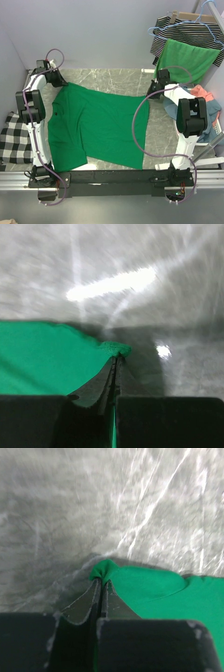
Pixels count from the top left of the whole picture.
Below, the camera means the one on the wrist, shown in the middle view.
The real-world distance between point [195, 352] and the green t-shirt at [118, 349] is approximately 0.07 m.
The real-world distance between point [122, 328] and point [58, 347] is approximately 0.08 m.
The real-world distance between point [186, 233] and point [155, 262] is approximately 0.03 m.
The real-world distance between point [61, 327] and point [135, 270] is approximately 0.10 m.
